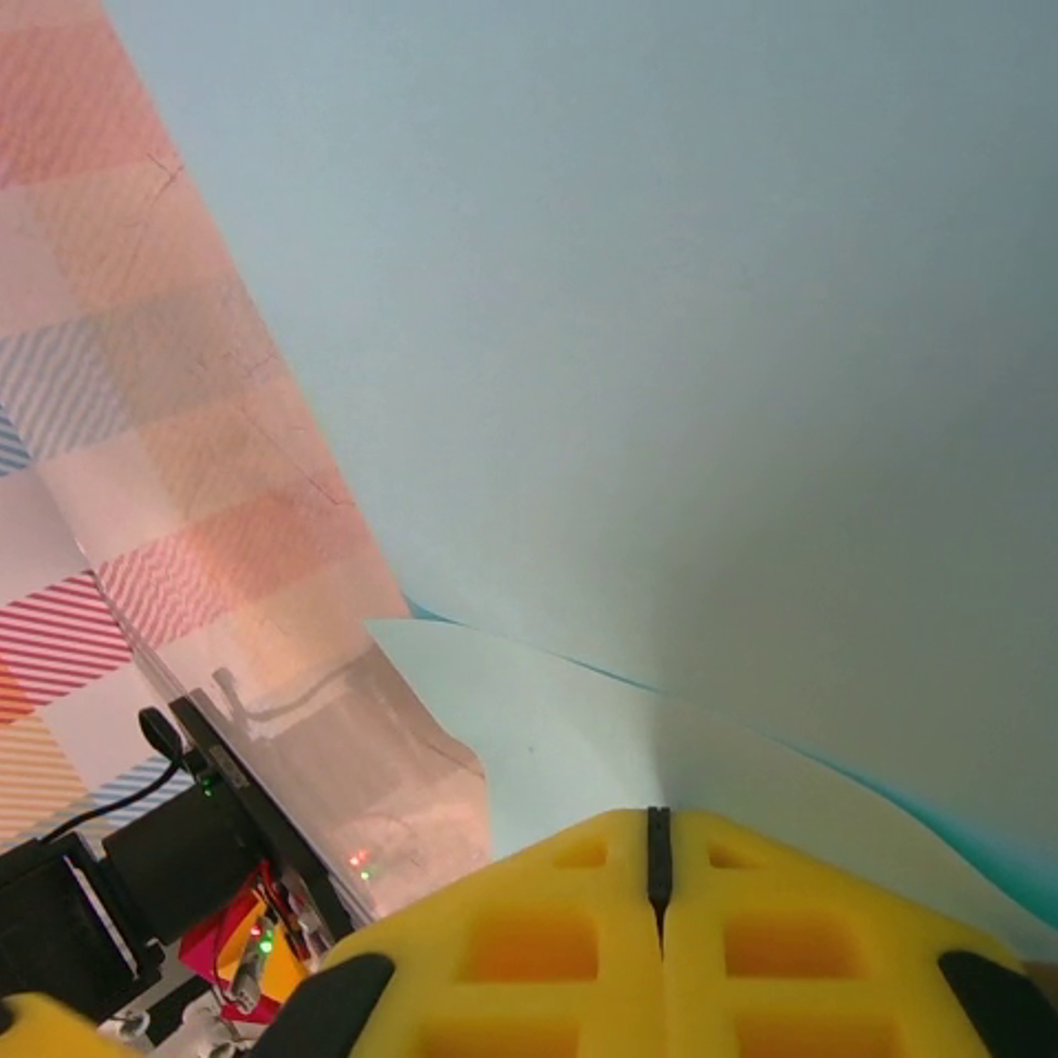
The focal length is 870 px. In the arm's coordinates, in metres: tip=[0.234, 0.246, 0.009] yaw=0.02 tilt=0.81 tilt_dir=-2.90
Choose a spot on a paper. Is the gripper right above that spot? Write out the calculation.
Paper: pixel (834, 373)
Where the gripper would land: (685, 840)
Offset right in the image ≈ 0.013 m
Offset up in the image ≈ 0.061 m
Image right, in the arm's axes = (cos(yaw), sin(yaw)) = (cos(0.02), sin(0.02)) = (1.000, 0.020)
Image up, in the arm's axes = (-sin(yaw), cos(yaw)) = (-0.020, 1.000)
Move = offset right × image right + offset up × image up = 0.013 × (1.000, 0.020) + 0.061 × (-0.020, 1.000) = (0.012, 0.061) m
New position = tip + move = (0.234, 0.246) + (0.012, 0.061) = (0.246, 0.307) m
Distance to move = √(0.012² + 0.061²) = 0.062 m
Lined up (within 0.02 m)? 0.062 ≥ 0.02, so no
